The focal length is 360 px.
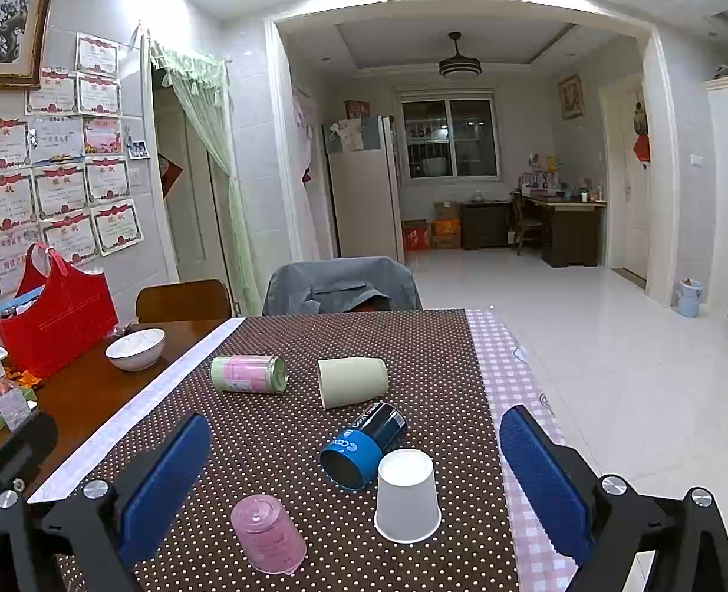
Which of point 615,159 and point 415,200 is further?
point 415,200

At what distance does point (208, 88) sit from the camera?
1936 mm

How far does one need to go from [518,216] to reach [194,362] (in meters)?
4.427

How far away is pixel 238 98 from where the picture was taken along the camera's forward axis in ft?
7.401

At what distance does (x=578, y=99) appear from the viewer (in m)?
3.409

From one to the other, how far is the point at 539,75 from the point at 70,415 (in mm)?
5711

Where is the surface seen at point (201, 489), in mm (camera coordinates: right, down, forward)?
(-214, 253, 396)

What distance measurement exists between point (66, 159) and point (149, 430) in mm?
1149

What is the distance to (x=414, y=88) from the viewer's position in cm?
445.2

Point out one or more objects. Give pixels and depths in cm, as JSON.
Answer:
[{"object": "cream cup", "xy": [352, 382], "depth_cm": 54.4}, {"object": "white paper cup", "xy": [407, 503], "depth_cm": 30.2}, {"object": "pink-green can", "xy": [249, 374], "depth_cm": 59.7}, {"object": "blue can", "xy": [362, 445], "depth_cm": 39.0}, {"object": "pink cup", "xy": [268, 533], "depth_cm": 27.3}]

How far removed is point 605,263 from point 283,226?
3408 millimetres

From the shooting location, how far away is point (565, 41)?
271.1cm

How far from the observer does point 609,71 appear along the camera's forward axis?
2.601m

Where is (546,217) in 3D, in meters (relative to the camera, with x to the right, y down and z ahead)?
(2.066, -0.905, 3.710)

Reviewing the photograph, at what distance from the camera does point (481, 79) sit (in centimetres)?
429.8

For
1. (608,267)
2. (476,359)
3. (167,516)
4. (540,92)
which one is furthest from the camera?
(540,92)

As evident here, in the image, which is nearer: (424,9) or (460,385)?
(460,385)

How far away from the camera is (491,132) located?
14.974ft
